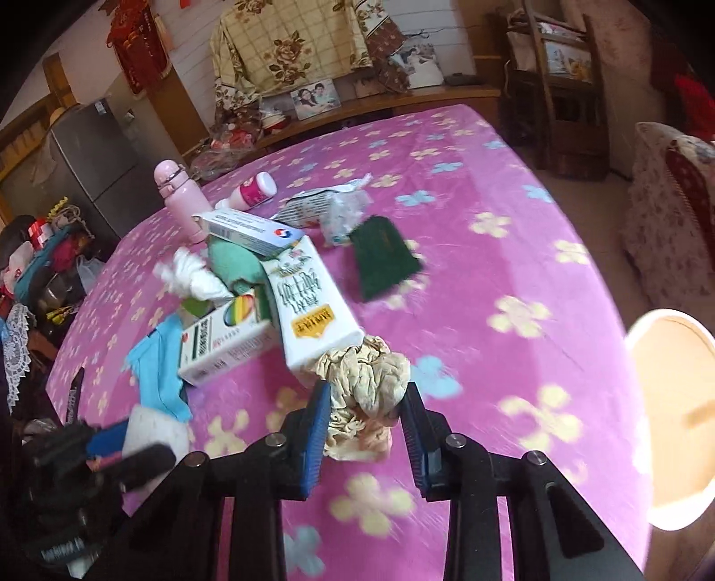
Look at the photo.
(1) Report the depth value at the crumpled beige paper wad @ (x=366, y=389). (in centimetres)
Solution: Its depth is about 11.1 cm.
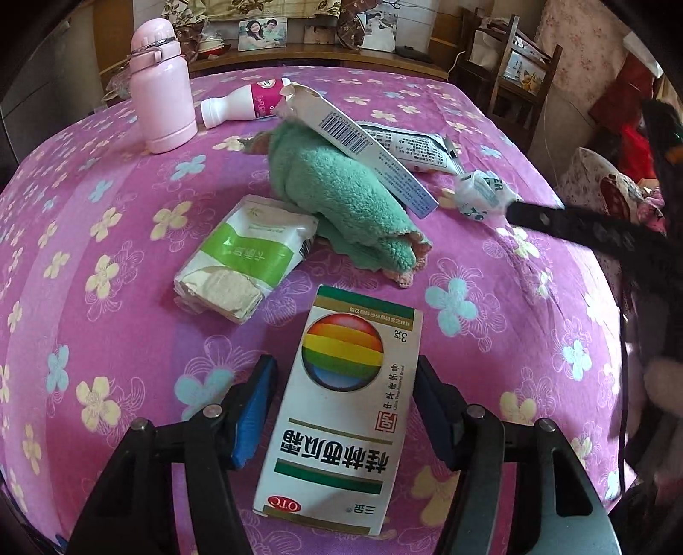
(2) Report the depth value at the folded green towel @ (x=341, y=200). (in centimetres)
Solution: Its depth is about 13.1 cm.
